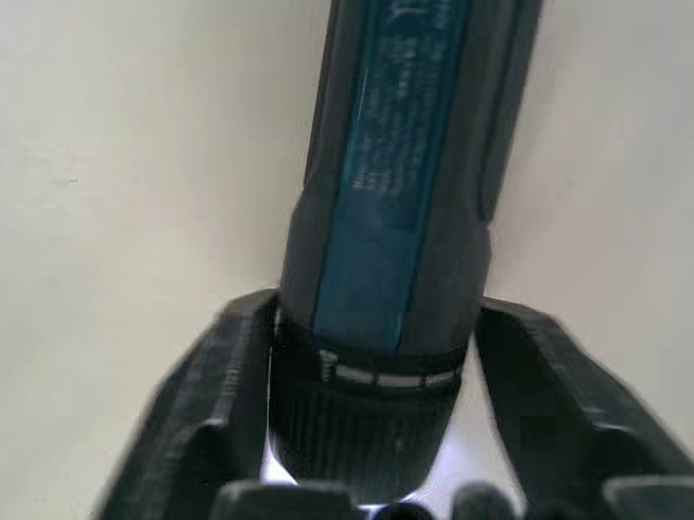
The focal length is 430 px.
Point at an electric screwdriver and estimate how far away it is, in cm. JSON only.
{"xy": [423, 76], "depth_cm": 6.1}
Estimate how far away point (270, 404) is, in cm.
8.6
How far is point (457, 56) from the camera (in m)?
0.061
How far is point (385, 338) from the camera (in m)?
0.070
